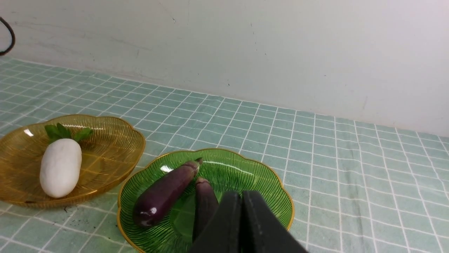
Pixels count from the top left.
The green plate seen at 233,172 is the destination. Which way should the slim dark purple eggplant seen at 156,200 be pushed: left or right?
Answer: right
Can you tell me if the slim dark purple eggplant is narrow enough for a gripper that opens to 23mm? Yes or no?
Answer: No
